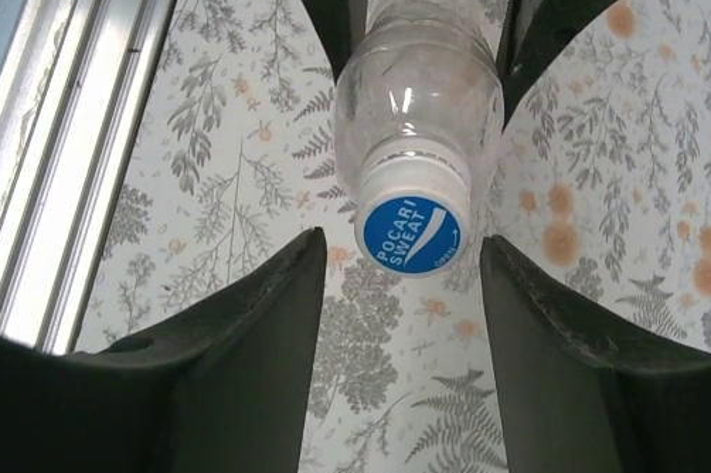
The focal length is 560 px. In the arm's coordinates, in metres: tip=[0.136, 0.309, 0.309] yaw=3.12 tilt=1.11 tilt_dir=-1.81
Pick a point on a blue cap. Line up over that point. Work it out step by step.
Blue cap: pixel (412, 232)
Spot straight below the gripper: (401, 246)
Gap right in the image ≈ 0.001 m
Gap up in the image ≈ 0.003 m
Image right, in the arm's axes = (cos(yaw), sin(yaw)) = (cos(3.12), sin(3.12)) = (-1.000, 0.022)
Image up, in the arm's axes = (-sin(yaw), cos(yaw)) = (-0.022, -1.000)
Move = gap right × image right + gap up × image up = 0.001 × (-1.000, 0.022) + 0.003 × (-0.022, -1.000) = (-0.001, -0.003) m
Goal = tip + move = (0.136, 0.309) + (-0.001, -0.003) = (0.135, 0.306) m
Distance to move = √((-0.001)² + (-0.003)²) = 0.003 m
Lined up before the move (within 0.02 m)? 0.003 < 0.02, so yes
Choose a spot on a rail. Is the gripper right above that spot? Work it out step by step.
Rail: pixel (30, 78)
Spot straight below the gripper: (401, 246)
Gap right in the image ≈ -0.157 m
Gap up in the image ≈ 0.128 m
Image right, in the arm's axes = (cos(yaw), sin(yaw)) = (cos(3.12), sin(3.12)) = (-1.000, 0.022)
Image up, in the arm's axes = (-sin(yaw), cos(yaw)) = (-0.022, -1.000)
Move = gap right × image right + gap up × image up = -0.157 × (-1.000, 0.022) + 0.128 × (-0.022, -1.000) = (0.154, -0.131) m
Goal = tip + move = (0.136, 0.309) + (0.154, -0.131) = (0.290, 0.178) m
Distance to move = √(0.154² + (-0.131)²) = 0.202 m
Lined up (within 0.02 m)? 0.202 ≥ 0.02, so no
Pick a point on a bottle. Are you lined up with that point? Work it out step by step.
Bottle: pixel (419, 99)
Spot straight below the gripper: (401, 246)
Gap right in the image ≈ 0.010 m
Gap up in the image ≈ 0.046 m
Image right, in the arm's axes = (cos(yaw), sin(yaw)) = (cos(3.12), sin(3.12)) = (-1.000, 0.022)
Image up, in the arm's axes = (-sin(yaw), cos(yaw)) = (-0.022, -1.000)
Move = gap right × image right + gap up × image up = 0.010 × (-1.000, 0.022) + 0.046 × (-0.022, -1.000) = (-0.011, -0.046) m
Goal = tip + move = (0.136, 0.309) + (-0.011, -0.046) = (0.125, 0.263) m
Distance to move = √((-0.011)² + (-0.046)²) = 0.047 m
Lined up (within 0.02 m)? 0.047 ≥ 0.02, so no
